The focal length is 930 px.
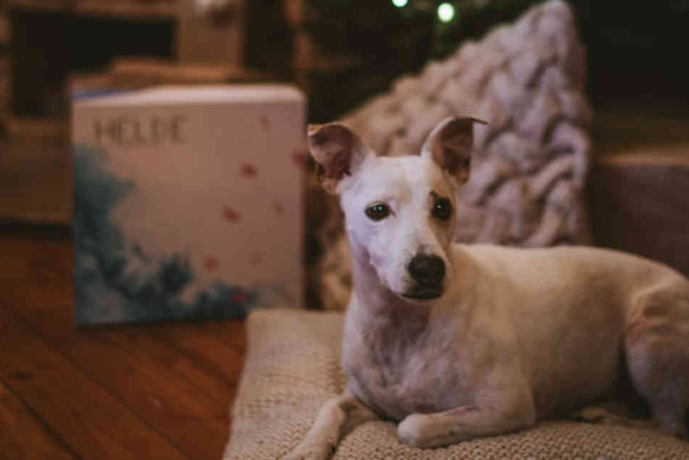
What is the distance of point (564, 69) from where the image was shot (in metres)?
2.52

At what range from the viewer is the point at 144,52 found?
5.07m

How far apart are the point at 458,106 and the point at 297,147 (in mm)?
469

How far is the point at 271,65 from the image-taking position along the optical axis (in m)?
4.31

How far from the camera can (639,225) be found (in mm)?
2606

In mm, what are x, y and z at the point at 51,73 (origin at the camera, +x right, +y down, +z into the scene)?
(-1591, -852, 5090)

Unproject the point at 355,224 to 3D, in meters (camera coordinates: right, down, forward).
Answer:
(0.02, -0.01, 1.65)

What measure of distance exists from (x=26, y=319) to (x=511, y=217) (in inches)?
54.7

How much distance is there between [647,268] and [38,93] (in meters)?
3.92

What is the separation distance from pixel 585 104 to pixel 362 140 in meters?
1.05

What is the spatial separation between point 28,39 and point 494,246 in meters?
3.66

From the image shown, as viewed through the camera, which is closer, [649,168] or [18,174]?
[649,168]

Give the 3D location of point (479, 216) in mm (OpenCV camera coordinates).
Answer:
(363, -37, 2491)

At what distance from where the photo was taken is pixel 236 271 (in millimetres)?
2674

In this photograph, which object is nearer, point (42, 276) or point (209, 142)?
point (209, 142)

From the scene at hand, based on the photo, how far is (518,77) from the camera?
2556 millimetres

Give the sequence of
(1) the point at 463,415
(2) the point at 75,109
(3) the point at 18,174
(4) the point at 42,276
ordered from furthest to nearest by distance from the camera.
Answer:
(3) the point at 18,174, (4) the point at 42,276, (2) the point at 75,109, (1) the point at 463,415

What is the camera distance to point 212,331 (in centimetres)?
264

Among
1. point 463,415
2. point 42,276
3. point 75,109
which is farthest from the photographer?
point 42,276

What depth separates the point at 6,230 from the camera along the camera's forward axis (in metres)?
3.54

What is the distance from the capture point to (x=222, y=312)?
271 centimetres

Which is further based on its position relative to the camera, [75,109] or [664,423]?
[75,109]

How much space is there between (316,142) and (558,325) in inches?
23.6
